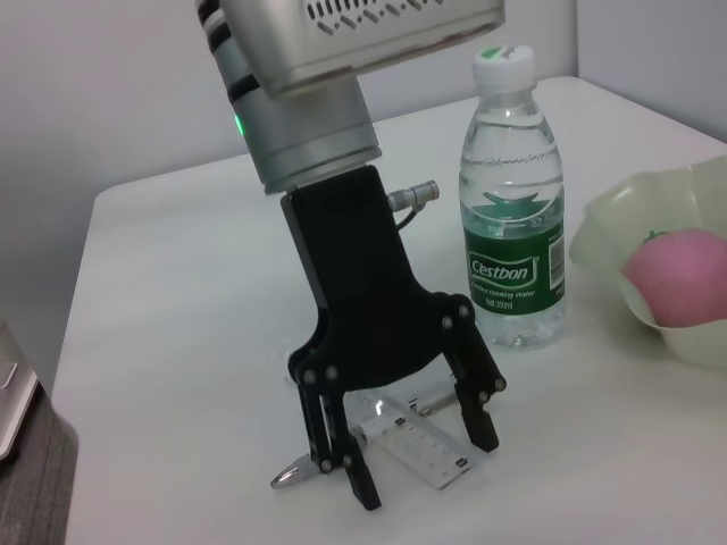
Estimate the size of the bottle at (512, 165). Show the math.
Actual size ≈ 17.7 cm
Opposite edges: (512, 47), (512, 345)
Apparent size = 345 − 47 = 298 px
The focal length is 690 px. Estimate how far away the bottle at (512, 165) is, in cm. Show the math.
Distance from the camera = focal length × actual size ÷ apparent size = 690 × 17.7 ÷ 298 = 41.0 cm
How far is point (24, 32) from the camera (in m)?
0.71
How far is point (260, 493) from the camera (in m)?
0.36
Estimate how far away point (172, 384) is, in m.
0.46
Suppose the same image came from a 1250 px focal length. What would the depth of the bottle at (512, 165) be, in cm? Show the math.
Distance from the camera = focal length × actual size ÷ apparent size = 1250 × 17.7 ÷ 298 = 74.2 cm
